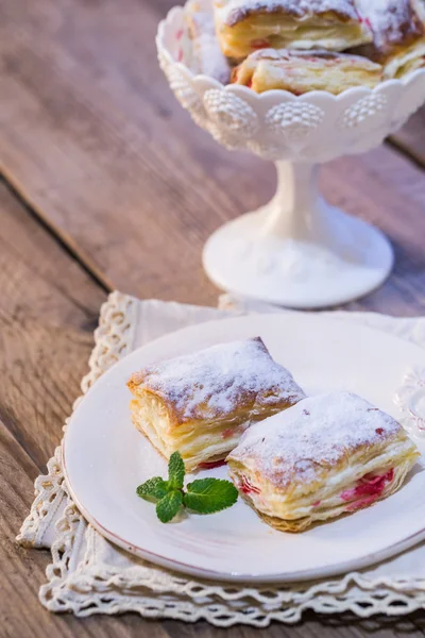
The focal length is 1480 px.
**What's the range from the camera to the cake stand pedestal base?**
93.2 centimetres

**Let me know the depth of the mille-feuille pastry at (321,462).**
68.9 centimetres

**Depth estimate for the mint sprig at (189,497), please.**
70.4 centimetres

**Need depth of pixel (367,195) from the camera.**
102.8 centimetres

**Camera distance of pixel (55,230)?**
100.6 centimetres

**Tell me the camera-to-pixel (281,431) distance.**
70.7 centimetres

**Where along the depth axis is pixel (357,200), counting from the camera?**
102.3 centimetres

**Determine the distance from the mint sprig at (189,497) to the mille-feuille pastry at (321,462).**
6.6 centimetres

